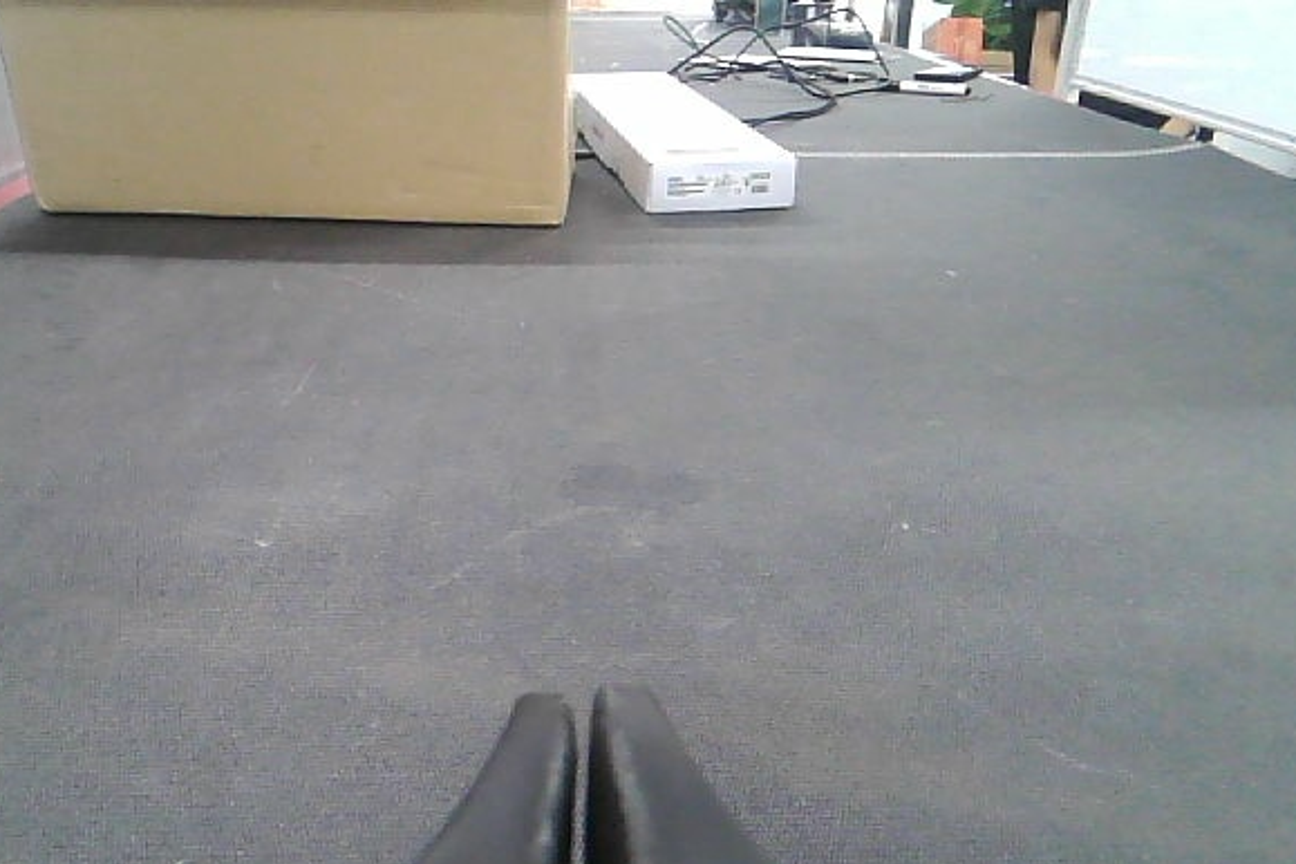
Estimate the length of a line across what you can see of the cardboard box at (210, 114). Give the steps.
Actual size ~ 45.2 cm
Edge pixels: (16, 114), (569, 114)
Size in pixels = 569 - 16 = 553 px
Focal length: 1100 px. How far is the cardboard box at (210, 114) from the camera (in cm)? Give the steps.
Distance from the camera = focal length * actual size / size in pixels = 1100 * 45.2 / 553 = 89.9 cm
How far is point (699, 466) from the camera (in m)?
0.543
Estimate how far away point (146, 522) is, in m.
0.487
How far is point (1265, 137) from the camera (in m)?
1.240
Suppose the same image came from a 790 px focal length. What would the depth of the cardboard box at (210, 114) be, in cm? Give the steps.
Distance from the camera = focal length * actual size / size in pixels = 790 * 45.2 / 553 = 64.6 cm
